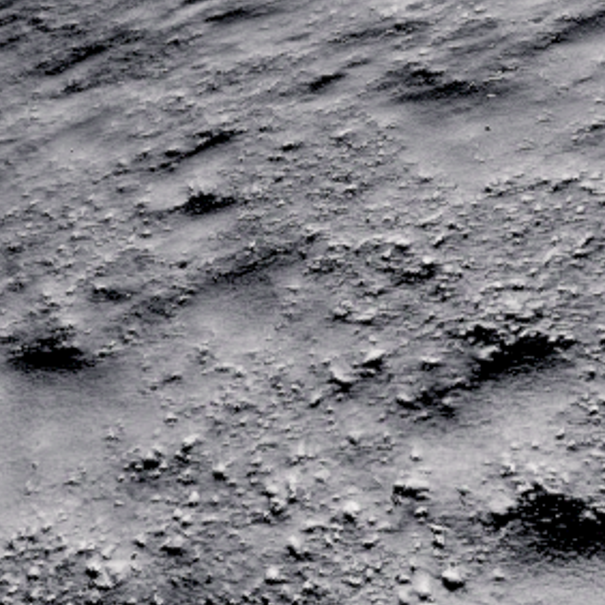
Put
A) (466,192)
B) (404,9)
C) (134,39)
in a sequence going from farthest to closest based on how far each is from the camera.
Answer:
(134,39) → (404,9) → (466,192)

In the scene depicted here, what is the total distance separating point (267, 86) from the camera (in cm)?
744

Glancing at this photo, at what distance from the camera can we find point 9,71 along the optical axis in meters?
10.3

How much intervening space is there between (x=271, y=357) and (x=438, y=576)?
6.15 ft

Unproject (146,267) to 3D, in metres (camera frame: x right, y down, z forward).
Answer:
(-1.35, -0.31, 5.92)

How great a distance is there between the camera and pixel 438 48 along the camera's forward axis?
682cm

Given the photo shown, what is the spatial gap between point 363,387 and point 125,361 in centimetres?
193

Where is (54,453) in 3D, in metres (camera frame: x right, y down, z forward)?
(-1.73, 1.05, 4.79)

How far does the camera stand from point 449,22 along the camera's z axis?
23.3 feet

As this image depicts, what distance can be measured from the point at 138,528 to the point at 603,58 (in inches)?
205

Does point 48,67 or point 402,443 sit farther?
point 48,67

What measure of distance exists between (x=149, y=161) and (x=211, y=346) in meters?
2.96

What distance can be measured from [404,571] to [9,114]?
8.35 m

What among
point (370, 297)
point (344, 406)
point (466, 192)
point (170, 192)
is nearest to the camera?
point (344, 406)

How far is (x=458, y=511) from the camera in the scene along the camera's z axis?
359 centimetres

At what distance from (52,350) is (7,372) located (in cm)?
40

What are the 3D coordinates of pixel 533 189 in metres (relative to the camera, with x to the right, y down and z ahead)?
(1.68, -0.83, 5.02)

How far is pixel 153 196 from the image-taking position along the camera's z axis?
21.9 ft

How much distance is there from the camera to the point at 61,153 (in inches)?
314

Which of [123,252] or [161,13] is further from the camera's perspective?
[161,13]

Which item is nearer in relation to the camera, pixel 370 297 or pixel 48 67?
pixel 370 297

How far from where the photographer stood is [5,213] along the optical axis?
7.42m

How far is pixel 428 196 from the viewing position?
17.6 ft
